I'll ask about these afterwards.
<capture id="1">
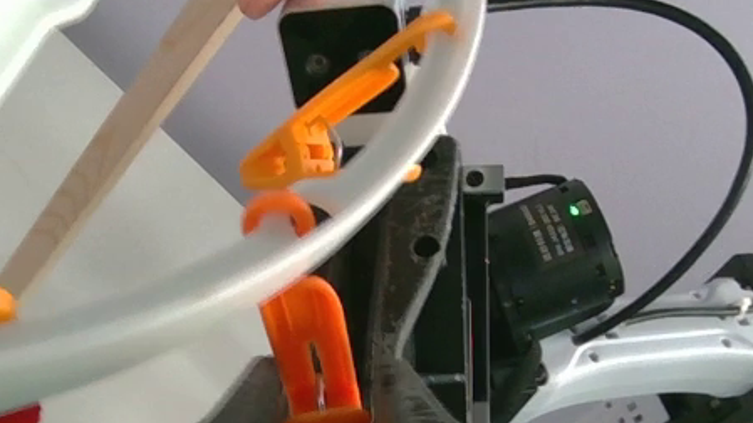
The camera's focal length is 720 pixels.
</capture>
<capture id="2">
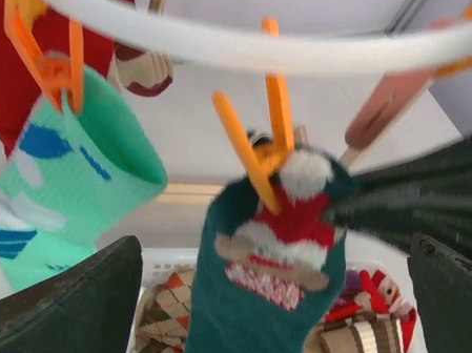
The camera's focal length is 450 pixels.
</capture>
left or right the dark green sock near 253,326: Left.
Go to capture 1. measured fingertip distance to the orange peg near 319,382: 11 mm.
